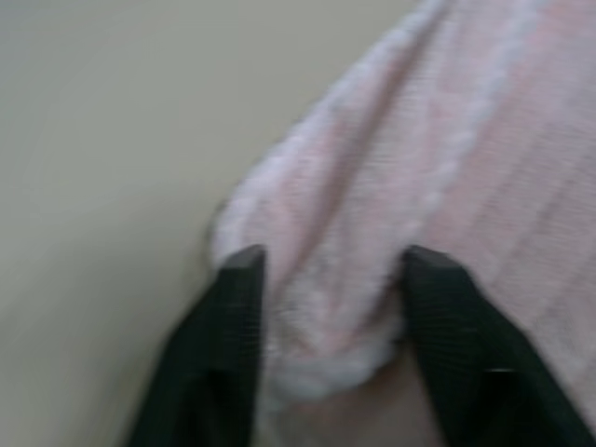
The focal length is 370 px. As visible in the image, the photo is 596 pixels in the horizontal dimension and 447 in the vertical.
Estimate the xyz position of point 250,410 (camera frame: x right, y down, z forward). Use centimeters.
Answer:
(-0.9, 3.6, 7.1)

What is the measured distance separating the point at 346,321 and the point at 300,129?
57mm

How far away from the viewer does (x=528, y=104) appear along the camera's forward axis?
0.351 feet

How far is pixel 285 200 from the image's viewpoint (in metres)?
0.10

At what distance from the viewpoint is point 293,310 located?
88 mm

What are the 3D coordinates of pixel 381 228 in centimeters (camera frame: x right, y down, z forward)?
(2.1, 0.1, 9.3)

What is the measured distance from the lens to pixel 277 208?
0.10 m

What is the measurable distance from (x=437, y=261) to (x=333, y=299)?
2.5 cm

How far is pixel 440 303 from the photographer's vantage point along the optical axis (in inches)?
2.89

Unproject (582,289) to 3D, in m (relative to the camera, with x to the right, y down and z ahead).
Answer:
(0.072, 0.016, 0.092)

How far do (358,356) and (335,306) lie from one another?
1.2 cm

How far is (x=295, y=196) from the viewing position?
10.5 cm

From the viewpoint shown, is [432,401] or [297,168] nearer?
[432,401]

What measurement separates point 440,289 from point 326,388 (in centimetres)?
3.3

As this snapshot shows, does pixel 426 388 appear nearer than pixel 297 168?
Yes

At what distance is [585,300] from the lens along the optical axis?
0.297 feet

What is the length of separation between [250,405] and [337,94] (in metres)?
0.09

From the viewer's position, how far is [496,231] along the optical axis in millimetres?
99

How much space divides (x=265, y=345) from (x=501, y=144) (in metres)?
0.09

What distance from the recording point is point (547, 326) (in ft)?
0.30
